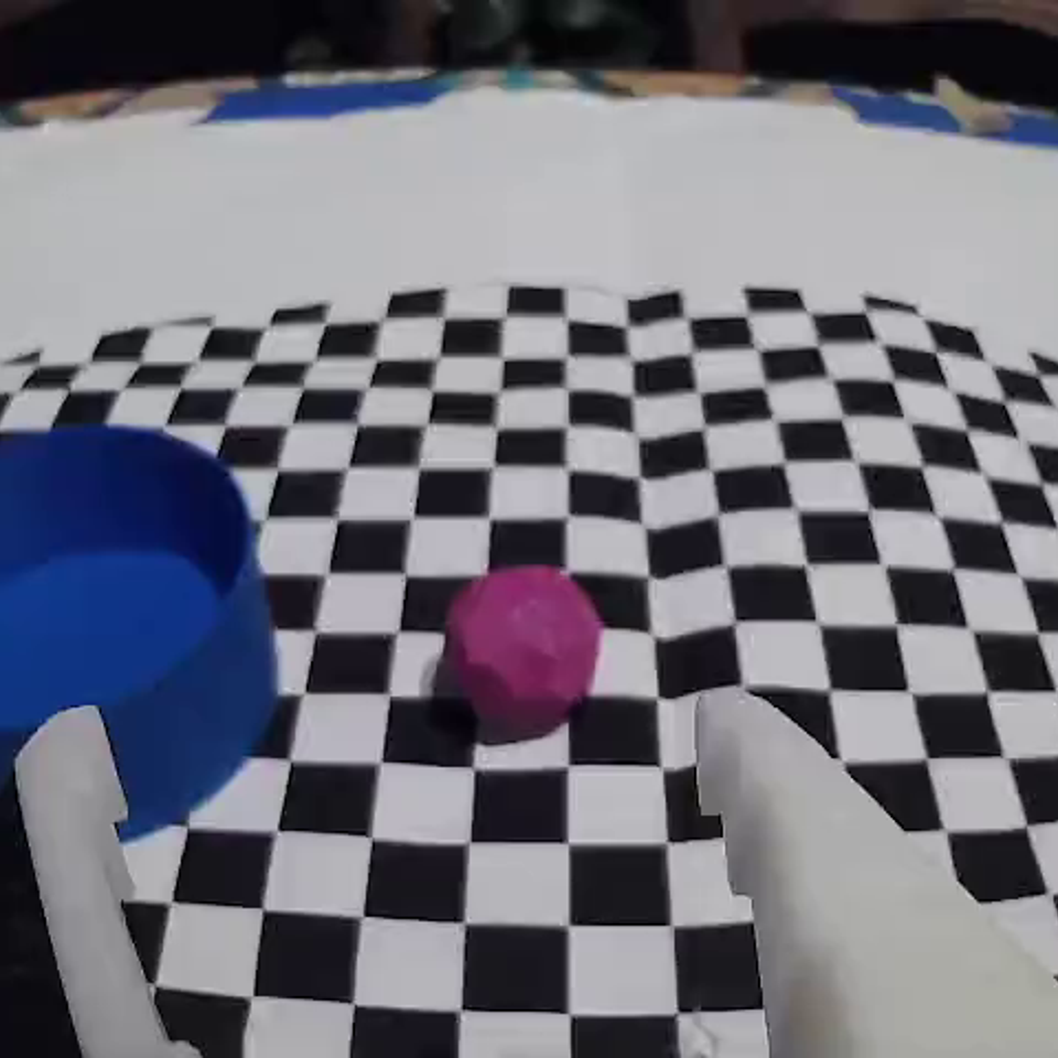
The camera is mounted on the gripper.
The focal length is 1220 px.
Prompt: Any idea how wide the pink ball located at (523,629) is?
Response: About 3.1 cm.

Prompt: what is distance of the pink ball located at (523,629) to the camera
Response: About 24.3 cm.

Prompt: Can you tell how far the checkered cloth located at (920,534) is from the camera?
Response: About 31.0 cm.

